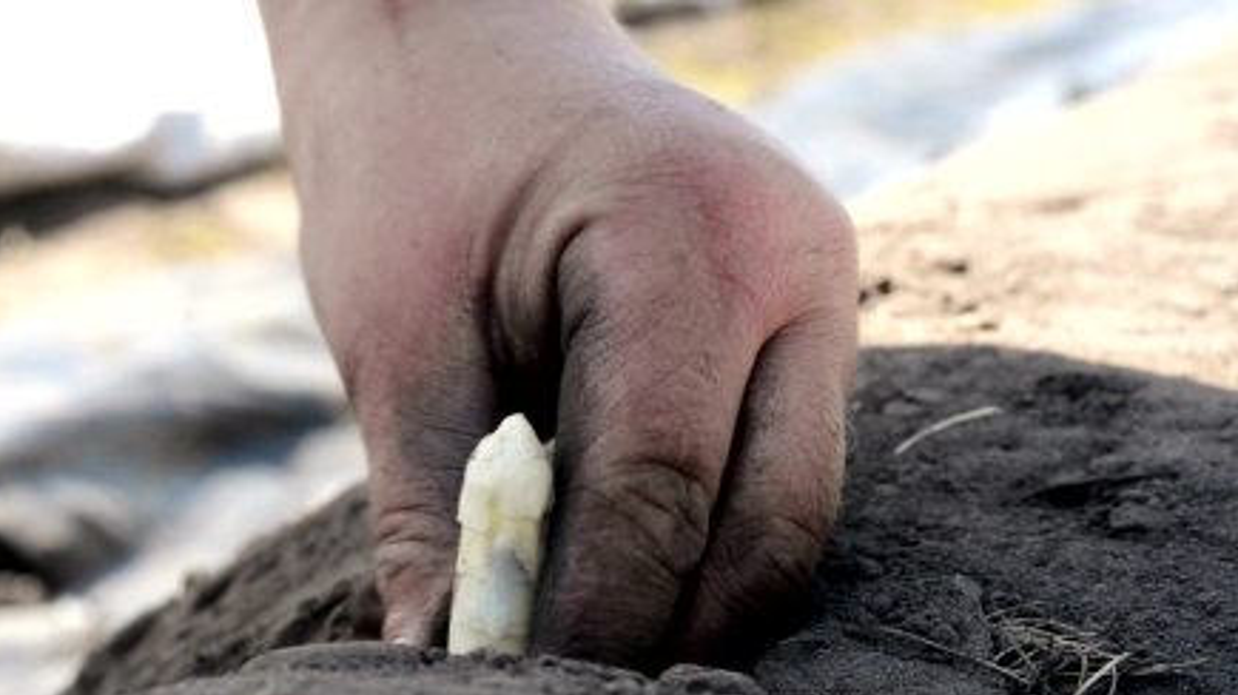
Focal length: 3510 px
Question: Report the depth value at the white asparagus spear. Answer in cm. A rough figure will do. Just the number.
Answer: 72

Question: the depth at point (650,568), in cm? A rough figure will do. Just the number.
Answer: 71

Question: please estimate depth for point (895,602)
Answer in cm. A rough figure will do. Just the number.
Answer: 74

